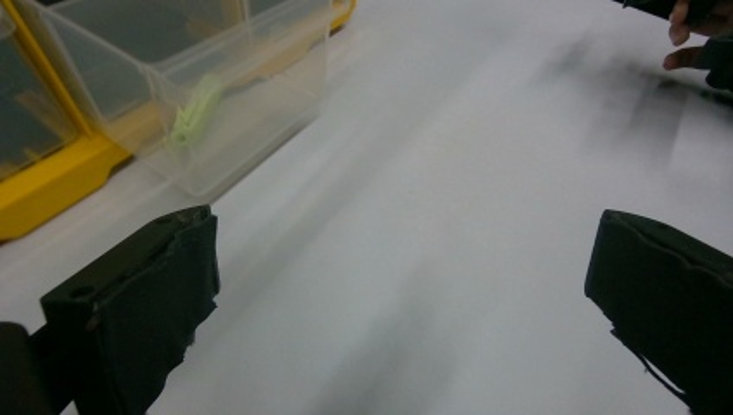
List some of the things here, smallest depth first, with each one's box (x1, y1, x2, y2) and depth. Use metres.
clear plastic bin: [21, 0, 332, 195], 0.154 m
light green clip: [168, 74, 223, 147], 0.160 m
yellow storage organizer: [0, 0, 130, 240], 0.195 m

